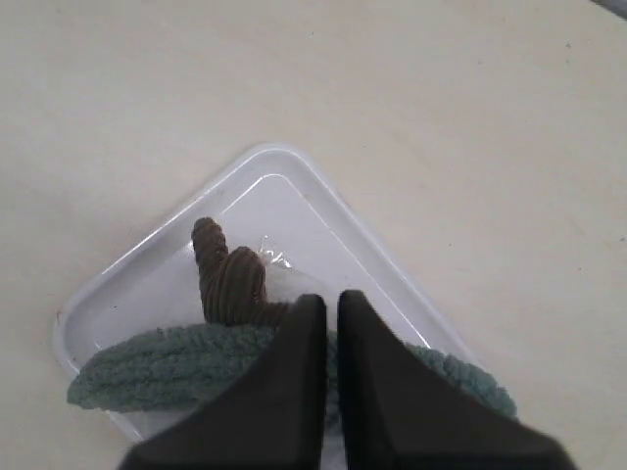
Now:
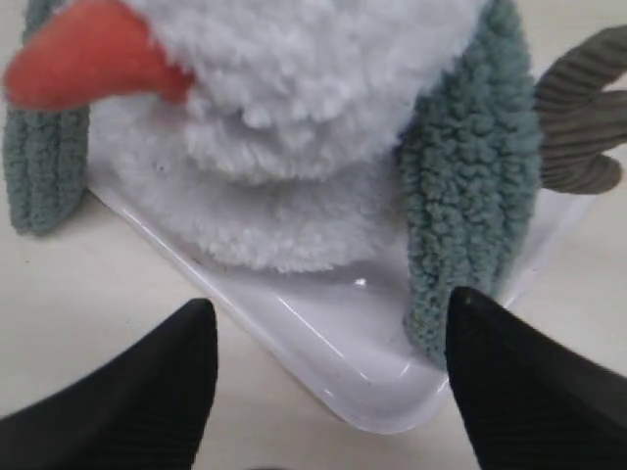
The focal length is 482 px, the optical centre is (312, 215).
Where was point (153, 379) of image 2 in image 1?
on the gripper
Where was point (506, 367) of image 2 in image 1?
on the gripper
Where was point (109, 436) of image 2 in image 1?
on the gripper
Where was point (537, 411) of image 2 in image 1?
on the gripper
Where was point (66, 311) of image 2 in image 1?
out of view
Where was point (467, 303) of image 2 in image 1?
on the gripper
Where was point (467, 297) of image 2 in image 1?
on the gripper
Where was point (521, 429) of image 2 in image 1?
on the gripper
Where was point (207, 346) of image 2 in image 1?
on the gripper
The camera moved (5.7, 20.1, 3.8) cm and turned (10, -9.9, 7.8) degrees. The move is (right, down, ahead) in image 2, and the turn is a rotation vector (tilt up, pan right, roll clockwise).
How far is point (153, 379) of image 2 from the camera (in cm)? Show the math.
Match in image 1: it moves with the camera, so can't triangulate
Depth ≈ 8.0 cm
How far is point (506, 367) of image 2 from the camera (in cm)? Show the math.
Match in image 1: it moves with the camera, so can't triangulate
Depth ≈ 8.7 cm
